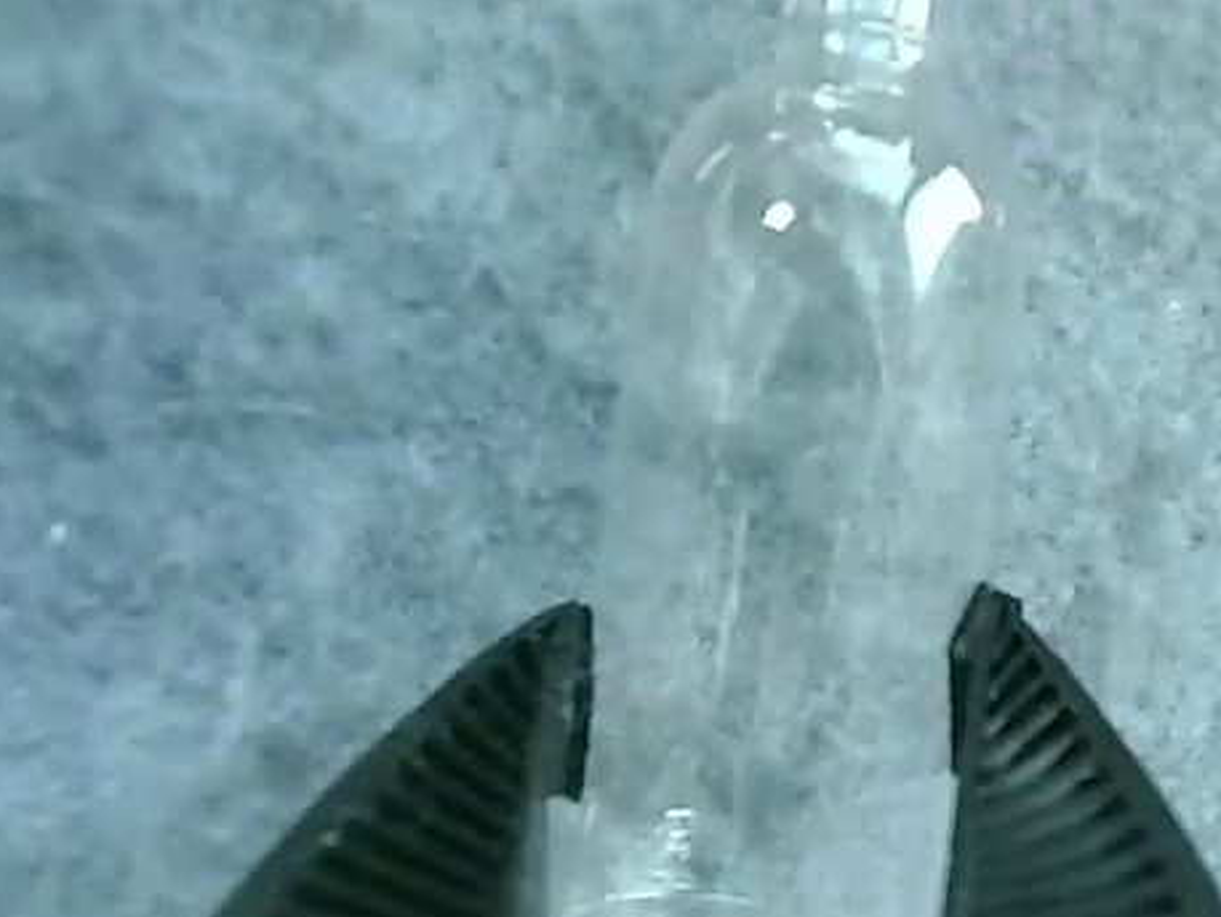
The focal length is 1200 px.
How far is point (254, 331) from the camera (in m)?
0.125
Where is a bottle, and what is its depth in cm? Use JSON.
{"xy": [811, 422], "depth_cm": 13.8}
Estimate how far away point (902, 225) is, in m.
0.141
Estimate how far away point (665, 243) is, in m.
0.137
